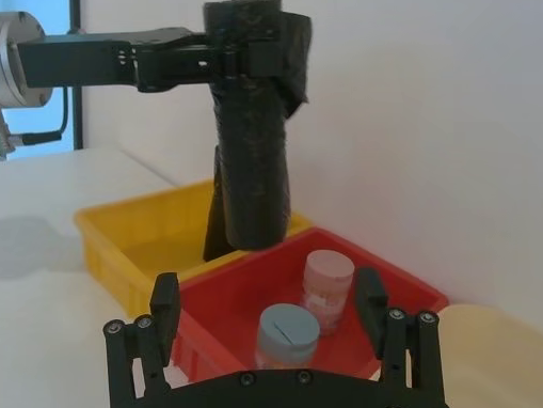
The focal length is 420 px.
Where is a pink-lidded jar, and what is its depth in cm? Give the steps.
Pixel: (328, 273)
Edge pixels: (303, 287), (347, 297)
Apparent size = sqrt((347 - 303)**2 + (297 - 287)**2) = 45 px
True size ~ 4.5 cm
Distance = focal length * true size / apparent size = 420 * 4.5 / 45 = 42.0 cm
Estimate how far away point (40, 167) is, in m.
0.735
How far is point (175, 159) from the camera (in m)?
0.739
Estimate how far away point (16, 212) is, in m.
0.596
